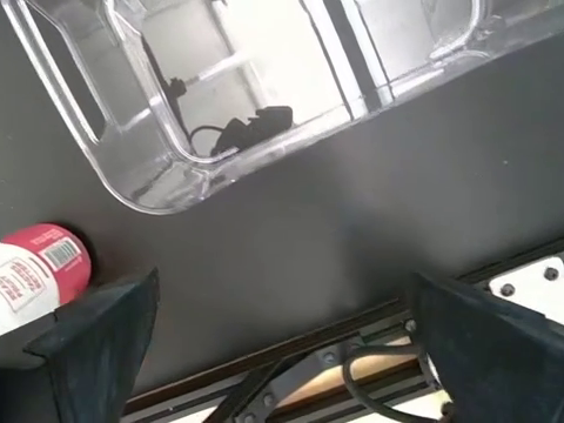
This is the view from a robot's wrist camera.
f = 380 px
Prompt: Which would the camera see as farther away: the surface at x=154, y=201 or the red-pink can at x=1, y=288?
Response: surface at x=154, y=201

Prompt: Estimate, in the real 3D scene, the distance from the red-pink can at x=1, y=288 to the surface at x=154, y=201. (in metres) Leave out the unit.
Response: 0.115

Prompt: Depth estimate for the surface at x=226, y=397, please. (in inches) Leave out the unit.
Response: 11.0

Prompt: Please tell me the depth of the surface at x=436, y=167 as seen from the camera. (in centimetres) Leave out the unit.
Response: 28.5

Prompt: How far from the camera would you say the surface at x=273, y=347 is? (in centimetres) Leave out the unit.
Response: 30.8

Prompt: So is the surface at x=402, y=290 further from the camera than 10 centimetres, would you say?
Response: yes

